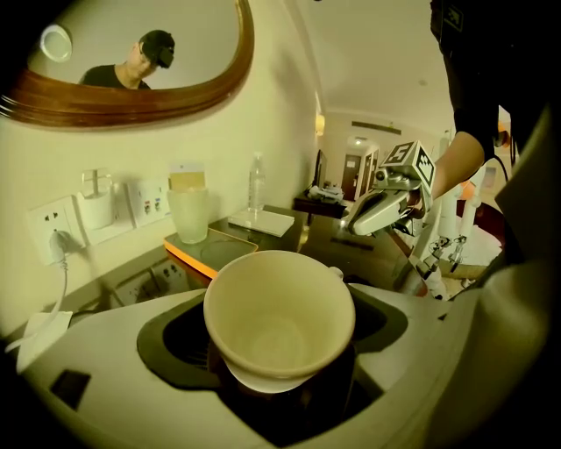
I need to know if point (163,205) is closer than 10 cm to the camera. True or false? False.
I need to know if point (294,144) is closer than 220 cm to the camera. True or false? True.
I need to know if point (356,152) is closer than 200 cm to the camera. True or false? False.
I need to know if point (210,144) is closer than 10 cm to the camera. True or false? False.
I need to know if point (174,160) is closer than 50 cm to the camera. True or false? True.
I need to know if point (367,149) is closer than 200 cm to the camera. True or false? False.
